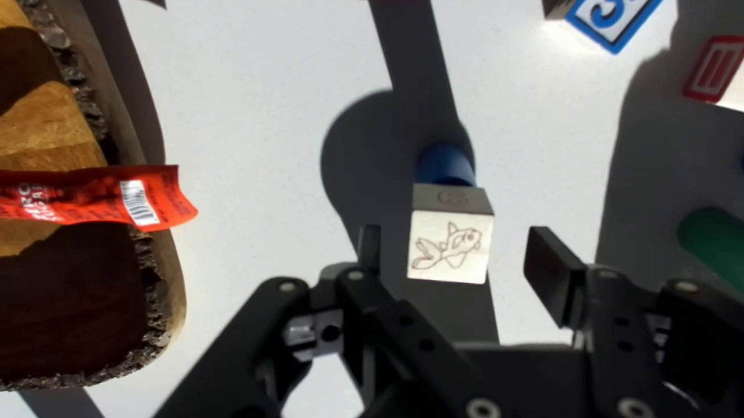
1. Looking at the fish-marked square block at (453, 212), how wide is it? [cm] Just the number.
3.0
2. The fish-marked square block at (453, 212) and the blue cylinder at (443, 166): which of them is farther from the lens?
blue cylinder
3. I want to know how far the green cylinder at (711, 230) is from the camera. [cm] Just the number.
22.4
